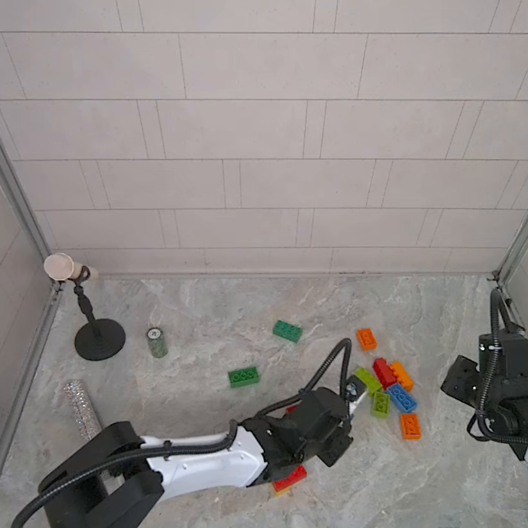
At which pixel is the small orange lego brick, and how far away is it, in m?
(367, 342), 1.063 m
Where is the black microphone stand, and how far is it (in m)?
(101, 340), 1.066 m
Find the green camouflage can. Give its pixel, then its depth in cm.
(156, 336), 100.8 cm
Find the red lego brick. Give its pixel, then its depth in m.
(388, 378), 0.988 m
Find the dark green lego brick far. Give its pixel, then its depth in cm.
(281, 329), 108.7 cm
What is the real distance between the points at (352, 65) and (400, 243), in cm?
46.0
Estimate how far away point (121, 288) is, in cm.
118.2
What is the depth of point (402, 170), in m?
1.02
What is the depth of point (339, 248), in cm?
118.9
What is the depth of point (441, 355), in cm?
106.3
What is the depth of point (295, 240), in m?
1.16
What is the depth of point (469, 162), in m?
1.00
